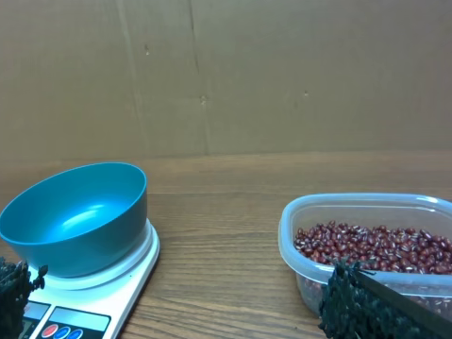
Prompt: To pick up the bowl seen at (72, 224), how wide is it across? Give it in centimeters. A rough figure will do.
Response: 14 centimeters

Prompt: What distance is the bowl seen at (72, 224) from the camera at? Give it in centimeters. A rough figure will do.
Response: 41 centimeters

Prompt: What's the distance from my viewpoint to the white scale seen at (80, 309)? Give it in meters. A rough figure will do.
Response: 0.30 meters

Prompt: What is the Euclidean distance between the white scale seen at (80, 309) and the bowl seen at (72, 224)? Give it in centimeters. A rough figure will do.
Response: 13 centimeters

